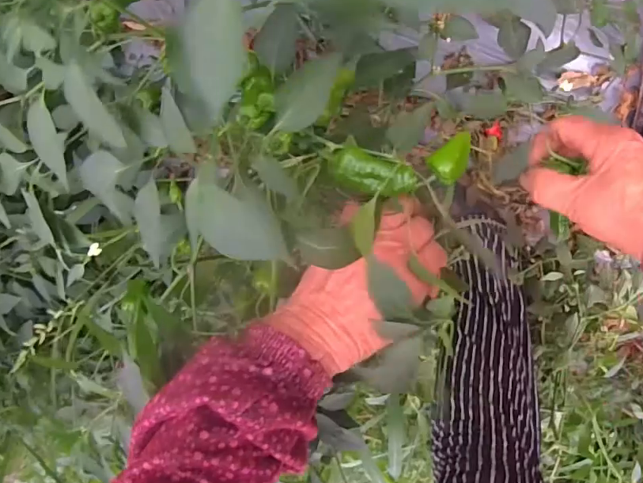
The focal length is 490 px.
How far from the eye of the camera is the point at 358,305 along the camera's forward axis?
0.301 m

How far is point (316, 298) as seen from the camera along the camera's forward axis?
312 millimetres

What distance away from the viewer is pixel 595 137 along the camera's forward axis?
26.0 centimetres

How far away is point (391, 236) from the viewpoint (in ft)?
1.023

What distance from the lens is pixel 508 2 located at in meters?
0.351

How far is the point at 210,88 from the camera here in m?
0.184

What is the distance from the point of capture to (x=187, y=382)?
269 mm

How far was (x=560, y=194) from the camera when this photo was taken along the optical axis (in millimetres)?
267

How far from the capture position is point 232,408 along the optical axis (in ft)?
0.820
